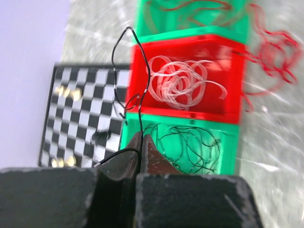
**Question:** Quick one: depth of the spot at column 182, row 127 in m?
**Answer:** 0.336 m

**Question:** From the camera's point of view, how much farther is the spot at column 56, row 48 than the green bin at pixel column 190, row 122 in m?
**Answer:** 0.304 m

**Question:** Tell me the distance from the viewpoint to the spot at column 208, row 45. Give it in m.
**Answer:** 0.274 m

**Question:** Tell me the distance from the viewpoint to the spot at column 214, row 23. Give it in m.
**Answer:** 0.332 m

**Question:** From the camera, how far is the spot at column 125, row 126 in m?
**Answer:** 0.323 m

**Question:** What depth does the camera see the spot at column 175, row 204 at in m?
**Answer:** 0.031 m

